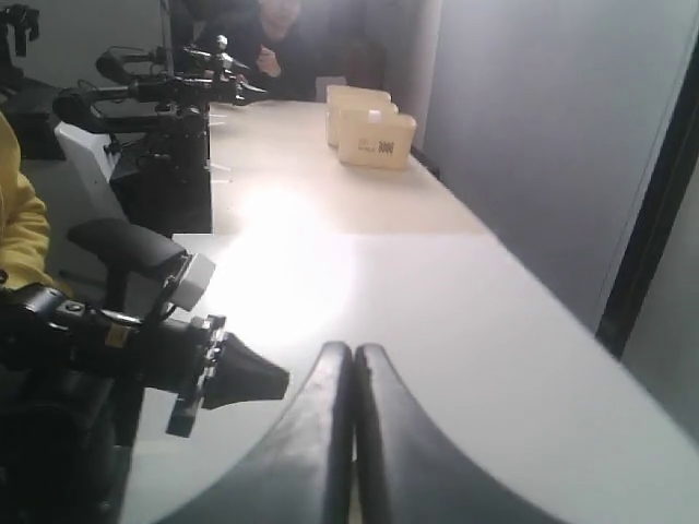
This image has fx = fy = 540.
**Question:** what is distance of the spot at pixel (256, 237) to the camera
Answer in a sentence.
**Answer:** The spot at pixel (256, 237) lies at roughly 119 centimetres from the camera.

**Question:** camera to the spot at pixel (422, 345) distance pls
Answer in a sentence.
**Answer:** The depth of the spot at pixel (422, 345) is 90 centimetres.

**Question:** what is distance of the spot at pixel (378, 157) to the camera
Answer in a sentence.
**Answer:** The range from the camera to the spot at pixel (378, 157) is 175 centimetres.

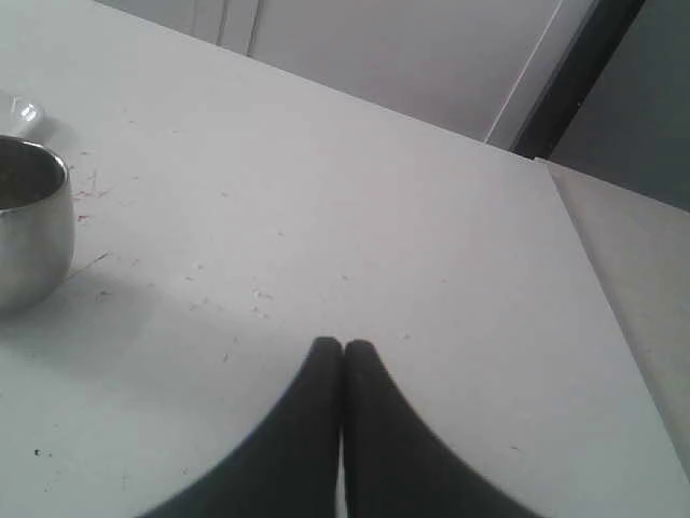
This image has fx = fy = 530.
**Question:** what is distance of the spot at pixel (375, 295) to the camera
Answer in a sentence.
**Answer:** The spot at pixel (375, 295) lies at roughly 41 centimetres from the camera.

**Question:** camera to the spot at pixel (594, 201) distance pls
Answer in a sentence.
**Answer:** The depth of the spot at pixel (594, 201) is 74 centimetres.

**Question:** what is distance of the spot at pixel (154, 346) to the camera
Answer in a sentence.
**Answer:** The range from the camera to the spot at pixel (154, 346) is 31 centimetres.

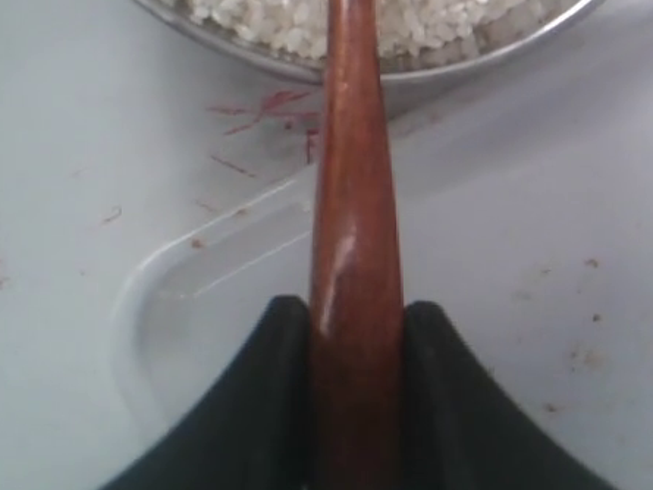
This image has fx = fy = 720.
**Question:** what is distance of the spot at pixel (641, 426) to the camera
Answer in a sentence.
**Answer:** The spot at pixel (641, 426) lies at roughly 22 centimetres from the camera.

**Question:** camera to the spot at pixel (637, 159) distance pls
Answer in a sentence.
**Answer:** The depth of the spot at pixel (637, 159) is 21 centimetres.

**Question:** what is distance of the spot at pixel (283, 302) to the camera
Answer in a sentence.
**Answer:** The range from the camera to the spot at pixel (283, 302) is 12 centimetres.

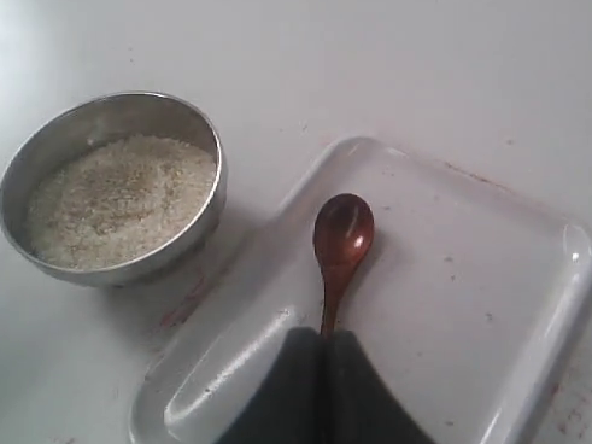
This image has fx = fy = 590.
**Question:** what is distance of the spot at pixel (25, 240) to the camera
Answer in a sentence.
**Answer:** The spot at pixel (25, 240) lies at roughly 37 centimetres from the camera.

**Question:** camera to the spot at pixel (44, 337) distance pls
Answer in a sentence.
**Answer:** The depth of the spot at pixel (44, 337) is 39 centimetres.

**Question:** what is distance of the spot at pixel (543, 153) to the camera
Answer in a sentence.
**Answer:** The range from the camera to the spot at pixel (543, 153) is 42 centimetres.

